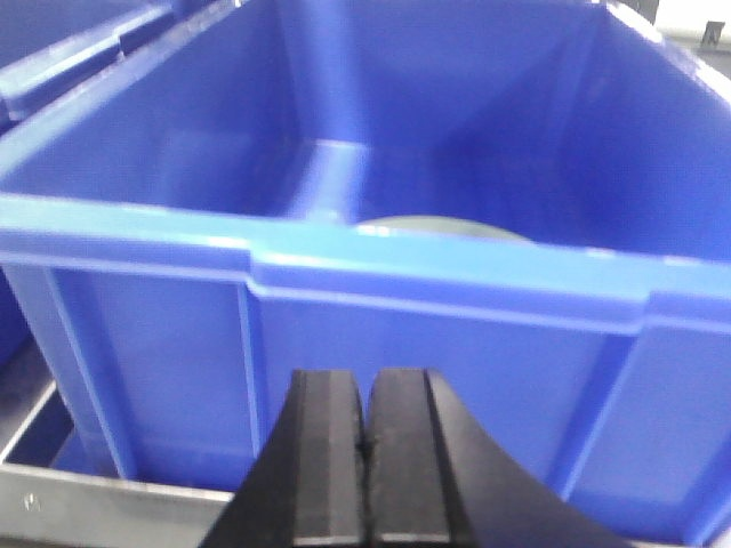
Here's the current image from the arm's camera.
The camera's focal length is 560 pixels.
**How far back from the lens is the point at 215,267? (Unit: cm) Number only.**
17.3

**Which is the more faraway one, the point at 677,82 or the point at 191,475?**
point at 677,82

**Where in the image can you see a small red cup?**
can't see any small red cup

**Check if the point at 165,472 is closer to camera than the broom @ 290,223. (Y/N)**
not in view

**Is the blue bin @ 344,263 in front of the point at 211,319, as seen from the camera? (Y/N)**
Y

